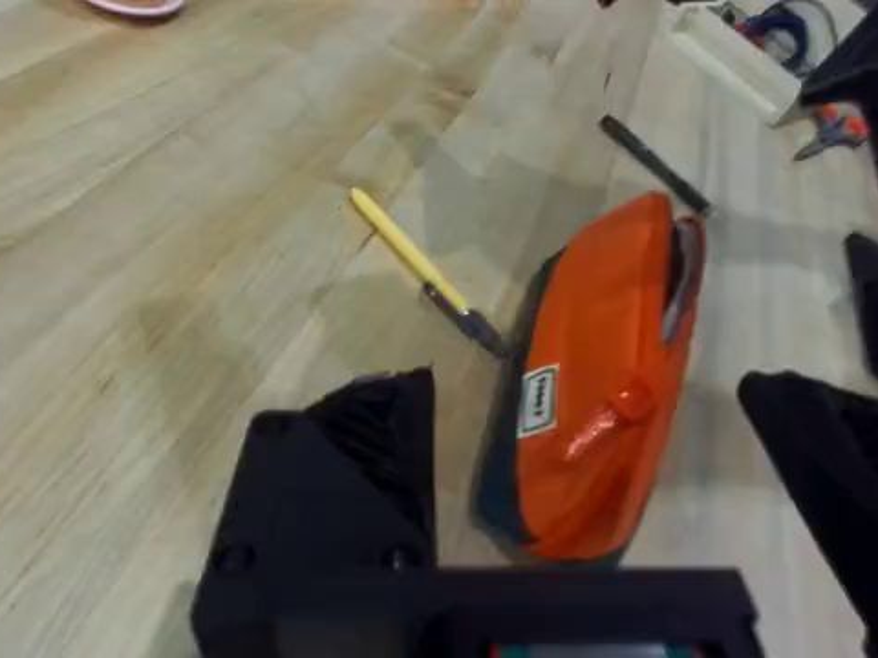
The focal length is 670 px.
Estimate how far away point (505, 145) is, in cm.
53.7
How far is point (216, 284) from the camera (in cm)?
34.9
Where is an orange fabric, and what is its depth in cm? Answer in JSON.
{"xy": [586, 477], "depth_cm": 27.6}
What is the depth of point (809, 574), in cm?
37.2
